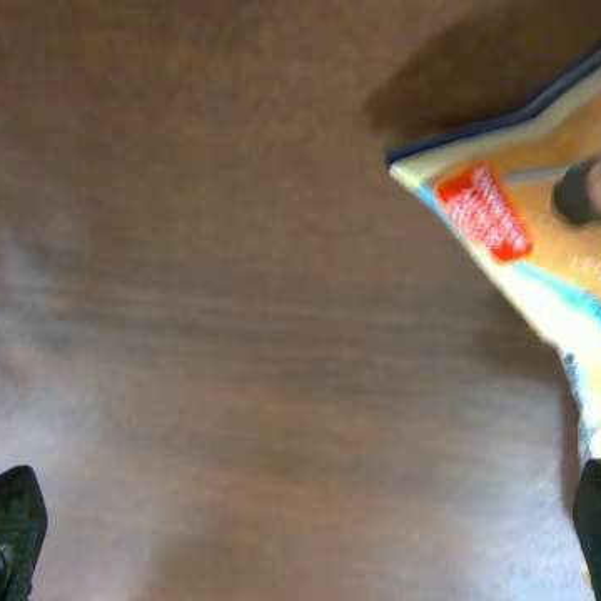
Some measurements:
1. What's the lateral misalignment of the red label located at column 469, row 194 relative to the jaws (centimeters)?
4.2cm to the right to line up with the red label located at column 469, row 194.
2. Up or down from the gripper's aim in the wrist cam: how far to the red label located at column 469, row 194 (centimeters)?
Estimate: 3.4cm up.
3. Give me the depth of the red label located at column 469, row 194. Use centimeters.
Estimated at 14.4cm.
